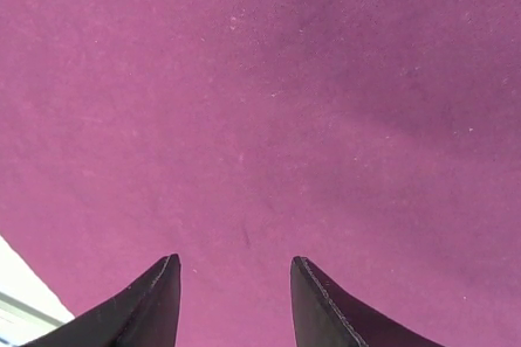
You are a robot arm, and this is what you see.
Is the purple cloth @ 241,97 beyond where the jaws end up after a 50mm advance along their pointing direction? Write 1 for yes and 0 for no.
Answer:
1
